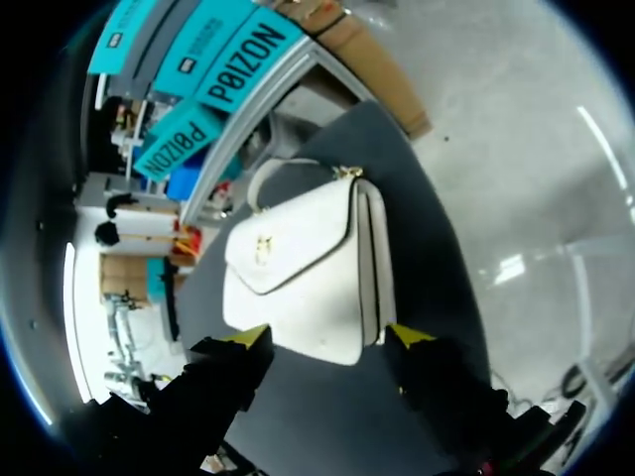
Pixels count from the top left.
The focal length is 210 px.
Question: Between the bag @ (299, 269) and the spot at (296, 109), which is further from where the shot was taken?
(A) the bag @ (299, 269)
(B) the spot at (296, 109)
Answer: B

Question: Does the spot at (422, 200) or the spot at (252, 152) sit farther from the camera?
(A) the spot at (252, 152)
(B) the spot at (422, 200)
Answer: A

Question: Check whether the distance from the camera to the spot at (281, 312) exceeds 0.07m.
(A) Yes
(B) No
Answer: A

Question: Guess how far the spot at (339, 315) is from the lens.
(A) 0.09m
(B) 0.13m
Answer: B

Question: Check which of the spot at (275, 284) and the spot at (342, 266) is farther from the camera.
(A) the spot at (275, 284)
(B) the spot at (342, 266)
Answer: A

